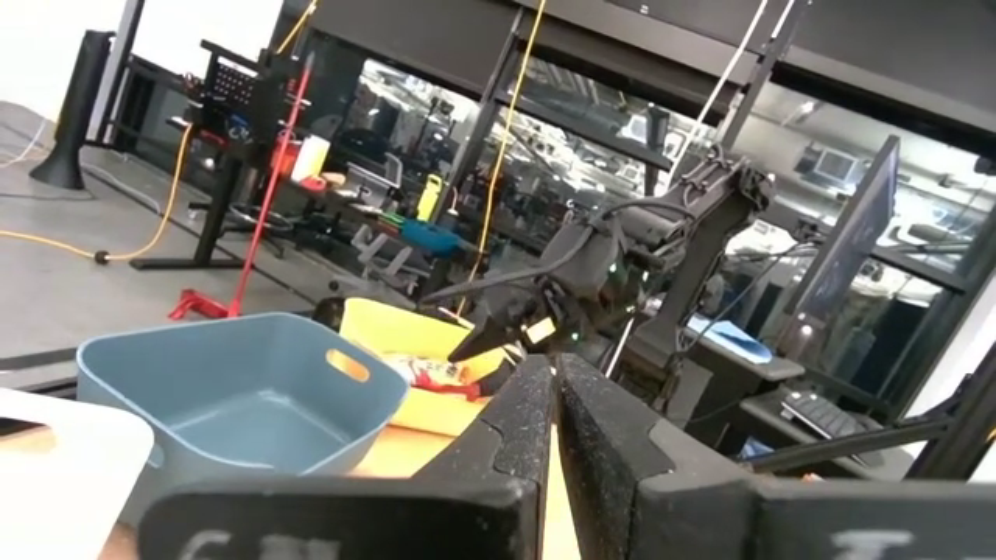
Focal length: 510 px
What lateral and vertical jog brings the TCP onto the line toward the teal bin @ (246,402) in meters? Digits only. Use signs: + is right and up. [-0.241, -0.197]
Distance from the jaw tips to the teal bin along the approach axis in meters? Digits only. 0.289
